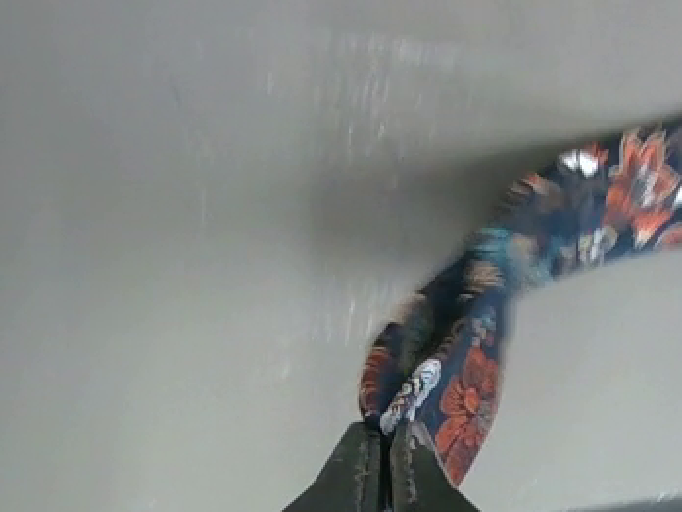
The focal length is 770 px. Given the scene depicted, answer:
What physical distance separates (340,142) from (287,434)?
0.340ft

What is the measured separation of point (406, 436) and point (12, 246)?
144mm

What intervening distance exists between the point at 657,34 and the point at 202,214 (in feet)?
0.559

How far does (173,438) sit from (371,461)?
0.154m

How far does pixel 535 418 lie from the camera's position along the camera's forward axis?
1.004 ft

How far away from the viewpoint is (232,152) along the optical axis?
0.773ft

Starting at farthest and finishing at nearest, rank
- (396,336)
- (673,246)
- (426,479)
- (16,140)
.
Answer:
(673,246) → (16,140) → (396,336) → (426,479)

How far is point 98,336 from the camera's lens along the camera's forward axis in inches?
9.37

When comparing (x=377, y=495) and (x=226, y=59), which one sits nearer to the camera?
(x=377, y=495)

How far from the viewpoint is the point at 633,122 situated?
0.279 m

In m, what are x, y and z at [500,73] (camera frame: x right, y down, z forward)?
(0.053, -0.060, 0.257)

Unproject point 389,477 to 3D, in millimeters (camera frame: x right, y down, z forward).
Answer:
(8, 37, 126)

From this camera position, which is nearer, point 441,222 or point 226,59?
point 226,59

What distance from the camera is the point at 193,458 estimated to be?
0.854 ft

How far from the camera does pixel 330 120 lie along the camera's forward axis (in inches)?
9.56

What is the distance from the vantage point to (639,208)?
270mm

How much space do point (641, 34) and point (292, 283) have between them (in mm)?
149

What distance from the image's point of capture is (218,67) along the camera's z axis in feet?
0.747

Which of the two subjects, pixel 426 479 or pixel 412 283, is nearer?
pixel 426 479

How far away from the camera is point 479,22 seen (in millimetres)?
250

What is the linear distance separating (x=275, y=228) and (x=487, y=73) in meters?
0.086

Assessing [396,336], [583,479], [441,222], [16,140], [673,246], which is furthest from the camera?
[583,479]

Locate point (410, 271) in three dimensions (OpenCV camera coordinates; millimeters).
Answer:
(24, 6, 267)
